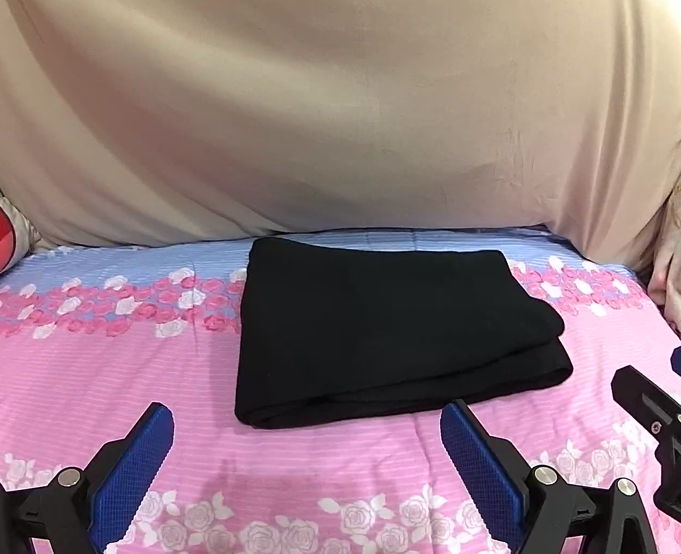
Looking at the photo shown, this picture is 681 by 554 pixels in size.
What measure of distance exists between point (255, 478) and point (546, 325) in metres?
0.279

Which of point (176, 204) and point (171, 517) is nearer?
point (171, 517)

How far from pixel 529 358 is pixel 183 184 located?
17.36 inches

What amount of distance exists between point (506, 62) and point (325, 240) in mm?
343

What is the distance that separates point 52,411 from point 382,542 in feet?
0.989

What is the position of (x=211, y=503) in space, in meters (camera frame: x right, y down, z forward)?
(-0.082, 0.147, 0.170)

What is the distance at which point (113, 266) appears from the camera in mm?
425

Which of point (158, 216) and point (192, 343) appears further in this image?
point (158, 216)

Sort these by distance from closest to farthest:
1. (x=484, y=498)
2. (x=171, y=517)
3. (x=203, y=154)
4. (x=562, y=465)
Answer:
(x=484, y=498)
(x=171, y=517)
(x=562, y=465)
(x=203, y=154)

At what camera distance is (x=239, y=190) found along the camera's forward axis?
1.321 feet

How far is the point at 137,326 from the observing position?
1.044 feet

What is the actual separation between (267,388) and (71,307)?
32.6 centimetres

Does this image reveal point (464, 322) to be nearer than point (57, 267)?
Yes

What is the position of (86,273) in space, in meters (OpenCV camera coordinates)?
(-0.388, -0.015, 0.408)

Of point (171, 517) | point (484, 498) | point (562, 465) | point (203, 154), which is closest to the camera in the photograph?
point (484, 498)

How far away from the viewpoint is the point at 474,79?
0.303 meters

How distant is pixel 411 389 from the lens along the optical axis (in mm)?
236

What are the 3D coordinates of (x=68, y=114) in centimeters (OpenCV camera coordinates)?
(-35.0, -23.3, 29.7)

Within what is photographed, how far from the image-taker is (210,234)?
466 millimetres

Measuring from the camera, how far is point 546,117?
330 mm

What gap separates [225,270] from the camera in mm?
421

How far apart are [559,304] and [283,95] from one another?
0.424 m

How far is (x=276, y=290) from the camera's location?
1.016ft
